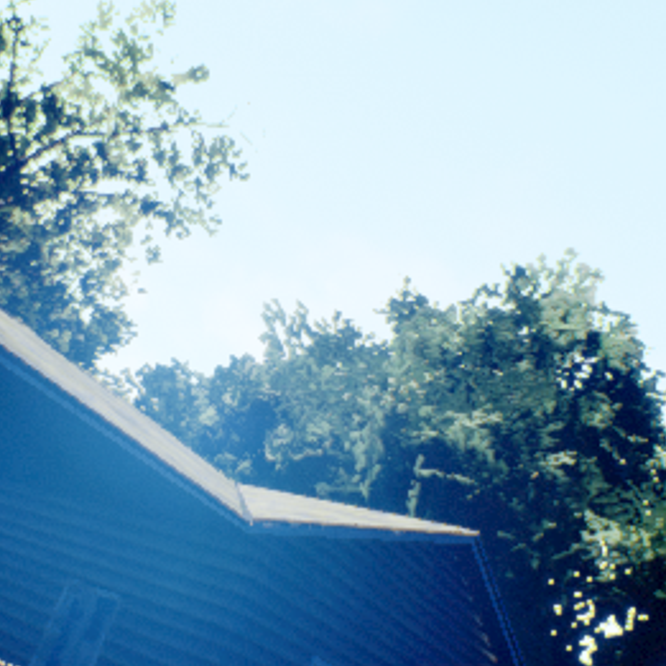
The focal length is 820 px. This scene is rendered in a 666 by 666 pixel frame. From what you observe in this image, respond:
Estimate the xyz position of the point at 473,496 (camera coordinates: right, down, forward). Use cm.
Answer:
(548, 672, 3394)

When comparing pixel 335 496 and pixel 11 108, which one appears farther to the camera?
pixel 335 496

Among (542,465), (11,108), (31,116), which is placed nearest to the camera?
(11,108)

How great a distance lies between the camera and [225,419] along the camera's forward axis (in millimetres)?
39104

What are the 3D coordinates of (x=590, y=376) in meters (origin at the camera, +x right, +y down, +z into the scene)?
(12.66, 2.34, 43.29)

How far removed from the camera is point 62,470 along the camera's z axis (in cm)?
1118

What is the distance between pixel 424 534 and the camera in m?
13.3

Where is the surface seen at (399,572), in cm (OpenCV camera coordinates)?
(105, 409, 1394)

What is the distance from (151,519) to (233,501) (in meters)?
1.84

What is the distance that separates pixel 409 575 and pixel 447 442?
19.2 meters

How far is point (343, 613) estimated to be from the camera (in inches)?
492

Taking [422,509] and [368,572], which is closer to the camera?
[368,572]

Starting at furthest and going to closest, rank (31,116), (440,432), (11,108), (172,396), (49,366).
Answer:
(172,396), (440,432), (31,116), (11,108), (49,366)

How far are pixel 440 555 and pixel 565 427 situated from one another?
29858 millimetres

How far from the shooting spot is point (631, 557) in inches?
1517

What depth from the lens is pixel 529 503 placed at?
36.6m

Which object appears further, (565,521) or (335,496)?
(565,521)

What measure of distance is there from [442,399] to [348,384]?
758cm

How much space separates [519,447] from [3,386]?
33.4 m

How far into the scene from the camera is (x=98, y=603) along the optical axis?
69.2 feet

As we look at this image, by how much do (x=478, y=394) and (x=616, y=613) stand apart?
1335 centimetres

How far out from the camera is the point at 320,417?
3664cm

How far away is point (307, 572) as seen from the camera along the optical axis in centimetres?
1166
